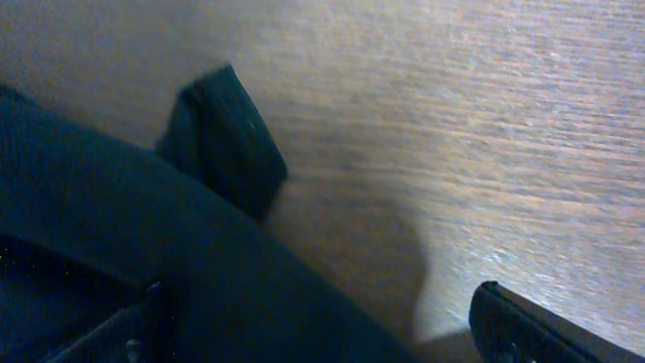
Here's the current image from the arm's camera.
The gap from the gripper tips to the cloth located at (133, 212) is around 7.0 centimeters.
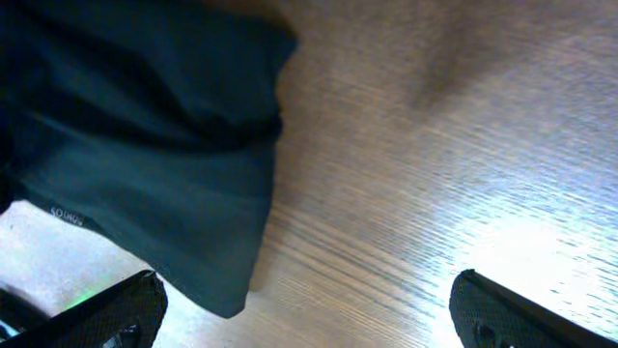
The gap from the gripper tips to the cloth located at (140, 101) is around 12.6 centimeters.
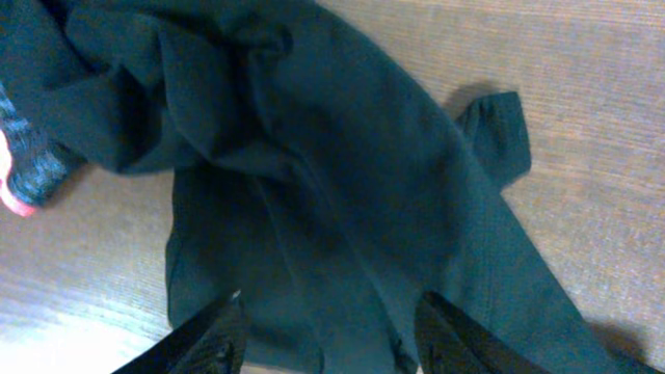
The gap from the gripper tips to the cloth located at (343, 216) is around 8.1 centimeters.
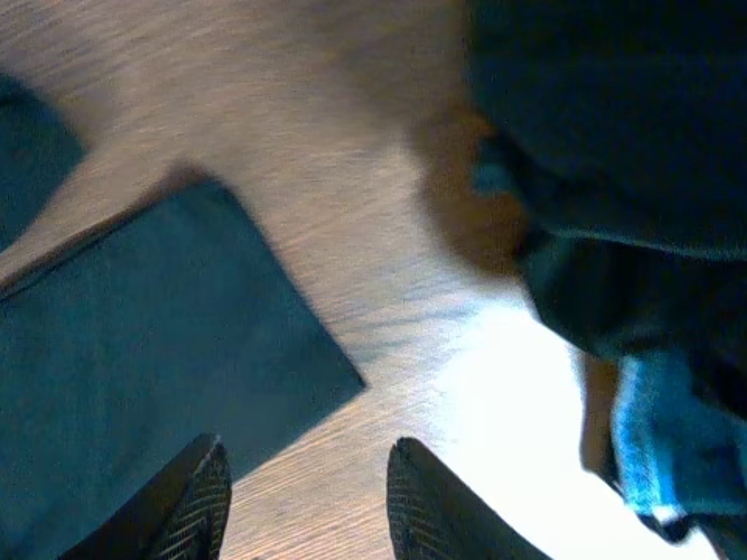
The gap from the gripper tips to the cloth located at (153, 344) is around 16.1 centimeters.
